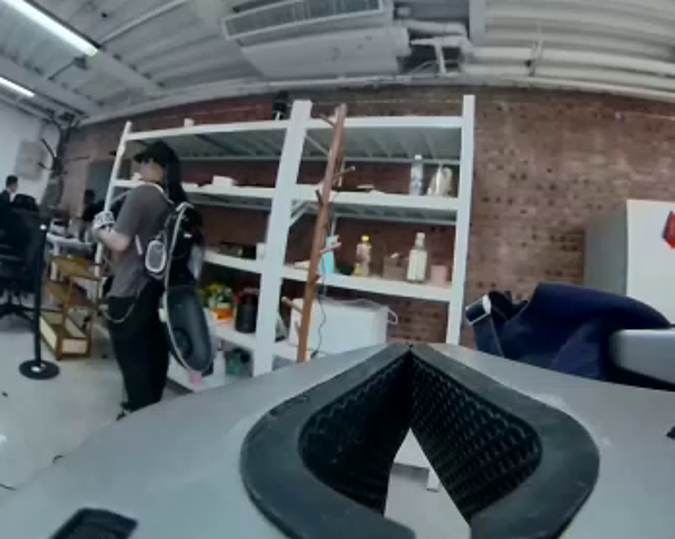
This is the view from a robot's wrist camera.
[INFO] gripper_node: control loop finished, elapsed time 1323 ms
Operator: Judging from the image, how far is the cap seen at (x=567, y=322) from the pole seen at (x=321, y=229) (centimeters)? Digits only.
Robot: 94
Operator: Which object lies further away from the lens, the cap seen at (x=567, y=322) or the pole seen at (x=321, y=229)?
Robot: pole
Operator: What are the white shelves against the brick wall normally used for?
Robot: They are used for storing and displaying things.
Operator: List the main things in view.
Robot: Black gripper fingers, white shelves, bottles, a wooden stand, a person, dark blue fabric, a brick wall
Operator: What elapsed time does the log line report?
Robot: 1323 ms
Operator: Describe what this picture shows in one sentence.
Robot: A wrist or gripper camera looks past a pair of black gripper fingers into a workspace with a brick wall, white shelves, and a person standing on the left in a dark cap.
